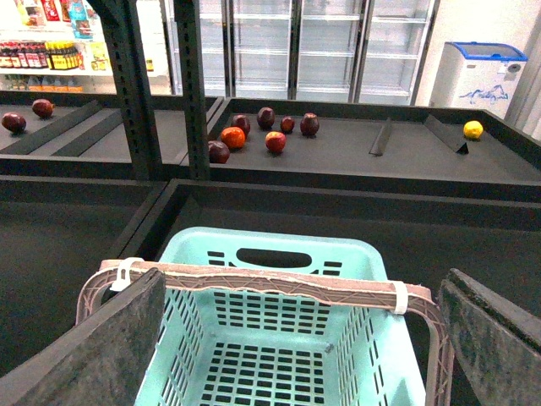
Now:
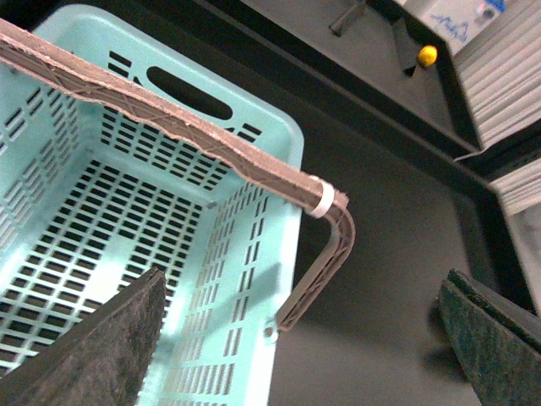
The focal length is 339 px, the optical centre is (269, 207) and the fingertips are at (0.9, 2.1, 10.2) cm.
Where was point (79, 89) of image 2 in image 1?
[195, 284]
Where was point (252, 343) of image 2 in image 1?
out of view
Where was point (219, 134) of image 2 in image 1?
[294, 277]
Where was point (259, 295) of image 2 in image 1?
out of view
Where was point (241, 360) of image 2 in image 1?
out of view
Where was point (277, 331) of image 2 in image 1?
out of view
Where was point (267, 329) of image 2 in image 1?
out of view
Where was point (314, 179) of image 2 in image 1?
[386, 282]
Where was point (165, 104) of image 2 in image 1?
[250, 271]
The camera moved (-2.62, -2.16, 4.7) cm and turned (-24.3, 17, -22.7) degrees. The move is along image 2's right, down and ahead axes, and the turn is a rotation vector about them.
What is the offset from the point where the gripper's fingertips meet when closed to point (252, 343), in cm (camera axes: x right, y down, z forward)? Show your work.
In image 1: out of view, so can't triangulate
Estimated depth: about 28.1 cm
Right of the camera: about -1.5 cm
Down from the camera: about 11.4 cm
From the fingertips = (right, down, depth) - fingertips = (-1.5, 11.4, 28.1) - (0.9, 2.1, 10.2) = (-2.4, 9.3, 17.9) cm
Between the fingers? no
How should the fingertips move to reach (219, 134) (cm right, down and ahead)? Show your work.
In image 1: (294, 277)
Lens distortion: small
Without the rotation = (294, 277) rotated by (24.3, -17, 22.7) degrees = (192, 117)
Disparity in x = 192 - 219 = -27 px
Pixels from centre = 192 - 269 = -77 px
Depth = (focal length * move right - pixels from centre * move ahead) / disparity = (339 * (-2.62) - (-77) * 4.7) / (-27) = (-888.18 - (-361.9)) / (-27) = -526.28 / (-27) = 19.5 cm
Right of the camera = (x - centre x) * depth / focal length = (219 - 269) * 19.5 / 339 = -2.9 cm
Down from the camera = (y - centre y) * depth / focal length = (134 - 207) * 19.5 / 339 = -4.2 cm
From the fingertips = (right, down, depth) - fingertips = (-2.9, -4.2, 19.5) - (0.9, 2.1, 10.2) = (-3.8, -6.3, 9.3) cm
Between the fingers? no
